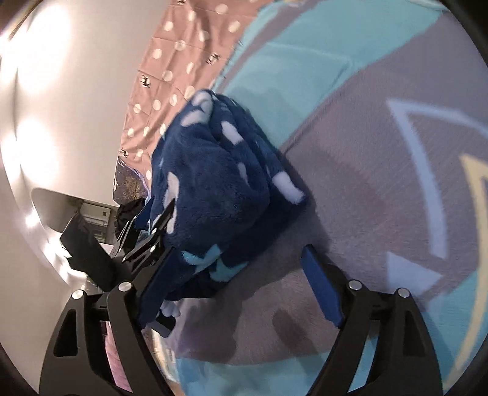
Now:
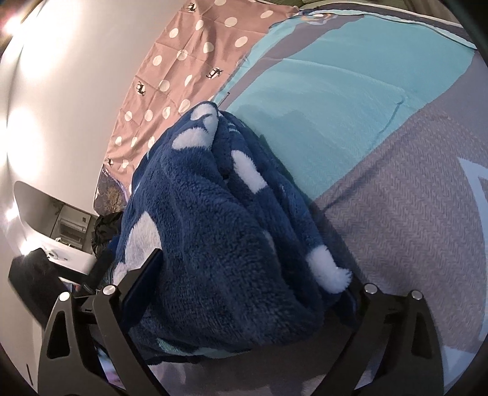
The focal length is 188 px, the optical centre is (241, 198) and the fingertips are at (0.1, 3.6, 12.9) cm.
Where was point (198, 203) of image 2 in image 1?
[200, 152]
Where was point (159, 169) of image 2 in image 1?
[175, 141]
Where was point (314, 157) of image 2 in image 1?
[280, 120]
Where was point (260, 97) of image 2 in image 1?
[248, 79]
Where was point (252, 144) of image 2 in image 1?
[238, 117]
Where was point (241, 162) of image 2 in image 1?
[227, 128]
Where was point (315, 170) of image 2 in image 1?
[280, 128]
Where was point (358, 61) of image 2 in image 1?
[321, 39]
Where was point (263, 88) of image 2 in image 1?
[251, 71]
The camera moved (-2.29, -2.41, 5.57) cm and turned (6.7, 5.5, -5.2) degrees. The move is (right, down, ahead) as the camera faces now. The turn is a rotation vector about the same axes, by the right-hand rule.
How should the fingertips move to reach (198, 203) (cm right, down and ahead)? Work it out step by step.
In image 1: (200, 152)
Lens distortion: too large to triangulate
Estimated depth ≈ 8.7 cm
Right of the camera = (x - centre x) × depth / focal length = (198 - 241) × 8.7 / 188 = -2.0 cm
Down from the camera = (y - centre y) × depth / focal length = (203 - 198) × 8.7 / 188 = 0.2 cm
From the fingertips = (right, down, depth) - fingertips = (-2.0, 0.2, 8.7) - (0.1, 3.6, 12.9) = (-2.1, -3.4, -4.2) cm
Would the fingertips close on that exact spot? no
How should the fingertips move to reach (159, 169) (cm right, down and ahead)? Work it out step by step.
In image 1: (175, 141)
Lens distortion: too large to triangulate
Estimated depth ≈ 11.9 cm
Right of the camera ≈ -5.6 cm
Down from the camera ≈ -2.0 cm
From the fingertips = (right, down, depth) - fingertips = (-5.6, -2.0, 11.9) - (0.1, 3.6, 12.9) = (-5.7, -5.6, -1.0) cm
Would the fingertips close on that exact spot? no
